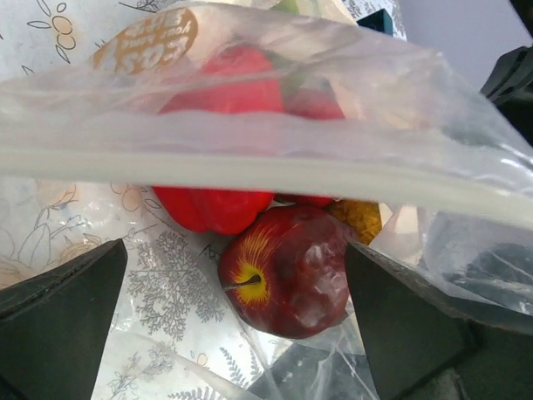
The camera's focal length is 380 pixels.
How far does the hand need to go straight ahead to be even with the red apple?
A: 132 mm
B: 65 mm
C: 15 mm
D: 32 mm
C: 15 mm

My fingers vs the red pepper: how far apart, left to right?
Left 10 mm

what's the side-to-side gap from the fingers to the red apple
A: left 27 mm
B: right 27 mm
B: right 27 mm

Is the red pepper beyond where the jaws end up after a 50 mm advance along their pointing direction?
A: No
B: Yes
A: No

